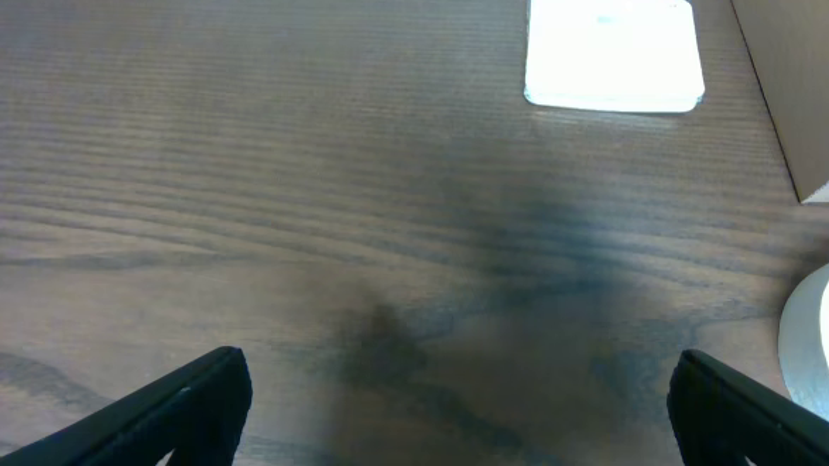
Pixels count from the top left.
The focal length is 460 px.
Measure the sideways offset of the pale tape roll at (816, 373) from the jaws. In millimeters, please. Right by 115 millimeters.
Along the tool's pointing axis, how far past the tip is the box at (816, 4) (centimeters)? ~13 centimeters.
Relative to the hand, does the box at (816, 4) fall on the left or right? Right.
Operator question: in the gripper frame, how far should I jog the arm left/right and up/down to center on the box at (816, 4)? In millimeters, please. Right by 145 millimeters, then up by 67 millimeters.
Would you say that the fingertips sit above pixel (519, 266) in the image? No.
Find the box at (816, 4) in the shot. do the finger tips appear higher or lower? Lower.
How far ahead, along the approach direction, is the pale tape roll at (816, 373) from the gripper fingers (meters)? ~0.04 meters.
